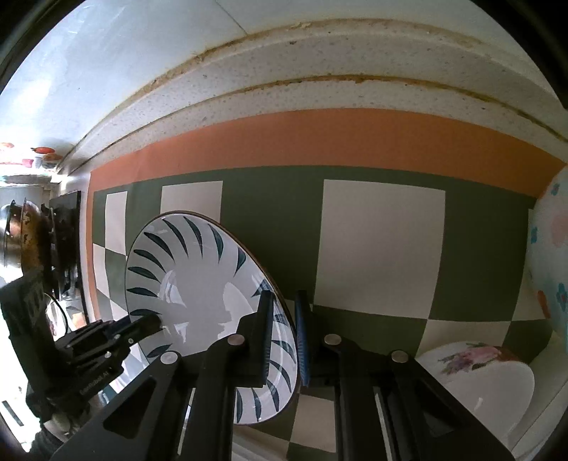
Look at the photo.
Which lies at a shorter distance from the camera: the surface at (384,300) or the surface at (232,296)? surface at (384,300)
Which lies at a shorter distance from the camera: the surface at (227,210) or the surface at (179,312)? surface at (227,210)
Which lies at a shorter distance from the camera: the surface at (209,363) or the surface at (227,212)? surface at (209,363)
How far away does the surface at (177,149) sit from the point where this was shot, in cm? 15.8
